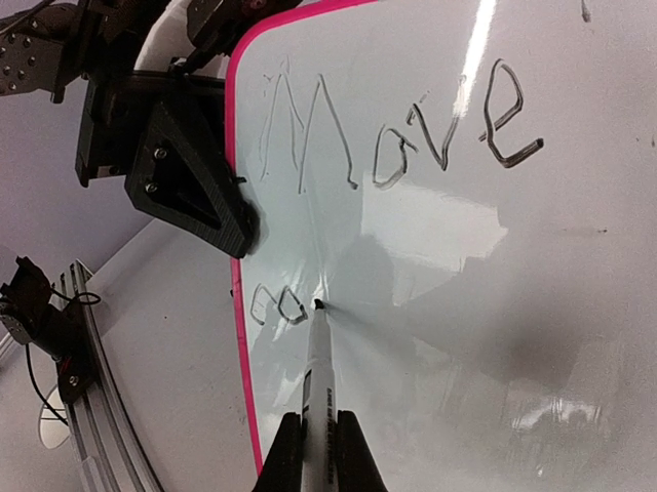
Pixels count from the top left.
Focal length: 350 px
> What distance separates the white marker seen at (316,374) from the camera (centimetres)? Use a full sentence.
The distance between the camera and the white marker seen at (316,374) comes out to 11.4 centimetres.
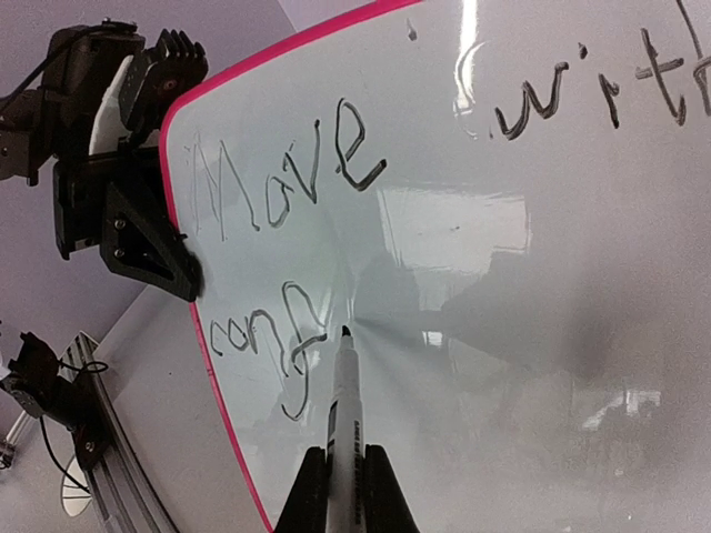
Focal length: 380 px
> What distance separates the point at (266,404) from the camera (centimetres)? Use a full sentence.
The distance between the camera and the point at (266,404) comes out to 18.9 centimetres.
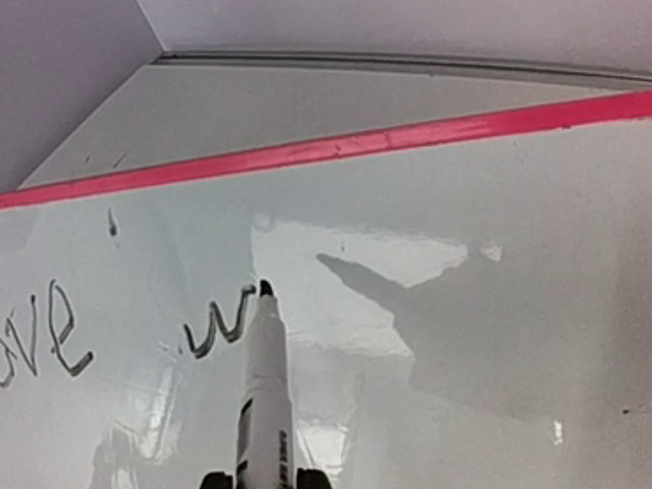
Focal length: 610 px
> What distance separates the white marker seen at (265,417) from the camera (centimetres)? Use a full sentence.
The distance between the camera and the white marker seen at (265,417) comes out to 10.7 centimetres.
